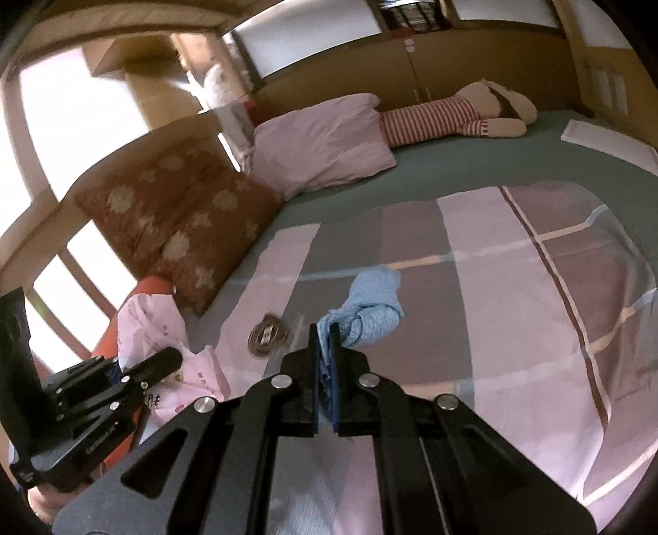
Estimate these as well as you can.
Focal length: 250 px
**Question:** Who's closer to the camera, the small round metallic disc @ 267,336 or the pale pink pillow @ 325,144?
**Answer:** small round metallic disc

**Question:** Say which is more distant from the camera: the wide bed @ 473,173 or the striped shirt @ 452,113.
**Answer:** striped shirt

**Question:** How far is pixel 351,475 away from the striped shirt @ 452,113? I need it in cm. A rough figure will do.
**Answer:** 103

**Question:** How far away from the viewer does pixel 330,111 sit? I need it in cm. A rough figure will do.
**Answer:** 83

**Question:** Looking at this photo, what's the depth of pixel 464,371? I need it in cm. A rough figure will do.
**Answer:** 23

**Question:** Checking: how far is pixel 362,88 from my camera right now? I need it in cm. A rough figure will do.
**Answer:** 101

**Question:** What depth does the camera see the brown flowered cushion @ 177,218 at? I need it in cm. A rough figure will do.
**Answer:** 52

**Question:** What's the camera's distance to pixel 351,475? I need it in cm. A rough figure will do.
**Answer:** 19

